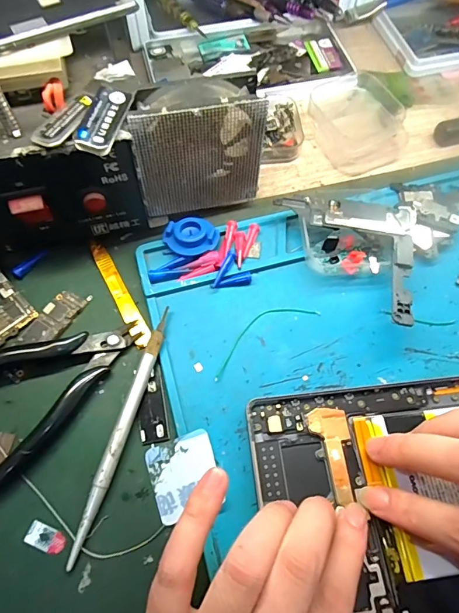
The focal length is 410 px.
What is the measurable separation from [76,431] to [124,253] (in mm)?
121

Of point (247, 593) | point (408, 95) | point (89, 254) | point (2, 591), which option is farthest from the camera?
point (408, 95)

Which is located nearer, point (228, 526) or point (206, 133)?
point (228, 526)

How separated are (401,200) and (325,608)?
0.255m

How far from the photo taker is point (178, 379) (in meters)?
0.246

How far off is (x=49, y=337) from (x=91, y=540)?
118 millimetres

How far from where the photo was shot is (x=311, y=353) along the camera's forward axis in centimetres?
25.5

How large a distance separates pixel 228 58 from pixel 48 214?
0.239 m

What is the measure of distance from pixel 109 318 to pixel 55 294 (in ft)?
0.135

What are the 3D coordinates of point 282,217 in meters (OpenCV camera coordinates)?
(0.038, -0.063, 0.294)

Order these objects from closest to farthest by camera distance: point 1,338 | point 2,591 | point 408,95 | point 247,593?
point 247,593 → point 2,591 → point 1,338 → point 408,95

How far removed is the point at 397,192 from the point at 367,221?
59 millimetres

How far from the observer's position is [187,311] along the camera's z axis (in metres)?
0.266

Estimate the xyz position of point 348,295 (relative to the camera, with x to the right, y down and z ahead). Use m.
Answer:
(0.079, -0.008, 0.273)

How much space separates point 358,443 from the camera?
8.89 inches

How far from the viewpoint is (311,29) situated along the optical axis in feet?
1.327

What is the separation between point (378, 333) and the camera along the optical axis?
261 millimetres

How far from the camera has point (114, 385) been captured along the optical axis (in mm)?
249

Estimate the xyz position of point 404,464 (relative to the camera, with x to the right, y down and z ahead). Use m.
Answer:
(0.085, 0.076, 0.200)

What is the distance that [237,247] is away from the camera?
28.0cm

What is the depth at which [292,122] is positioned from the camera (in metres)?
0.338

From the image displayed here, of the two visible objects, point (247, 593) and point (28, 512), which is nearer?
point (247, 593)
